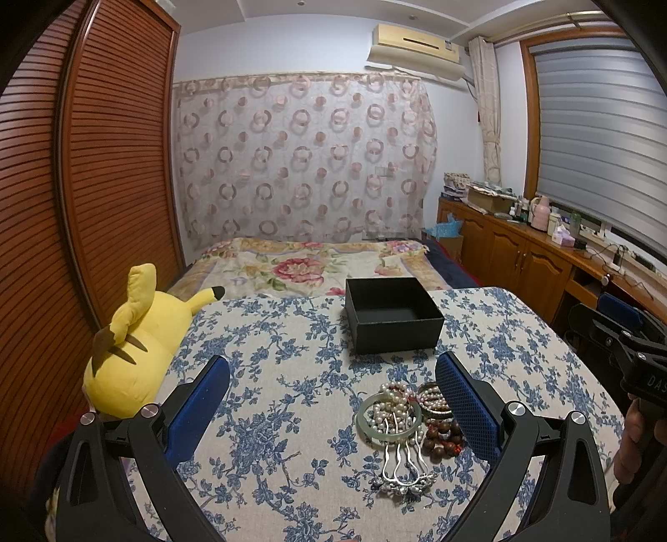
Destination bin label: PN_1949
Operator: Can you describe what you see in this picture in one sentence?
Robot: A bedroom with a flower-patterned cloth in front holding an open container and a pile of beaded jewelry, with a plush toy to the left and a bed behind.
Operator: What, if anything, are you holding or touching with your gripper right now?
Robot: I am not holding anything between my jaws.
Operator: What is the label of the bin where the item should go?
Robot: The item should go in the bin labeled PN_1949.
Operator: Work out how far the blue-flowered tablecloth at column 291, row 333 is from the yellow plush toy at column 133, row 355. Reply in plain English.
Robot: About 1.3 feet, straight-line.
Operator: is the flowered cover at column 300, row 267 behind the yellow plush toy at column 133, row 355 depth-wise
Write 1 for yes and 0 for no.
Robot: 1
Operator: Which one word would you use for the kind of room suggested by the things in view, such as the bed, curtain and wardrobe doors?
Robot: Bedroom
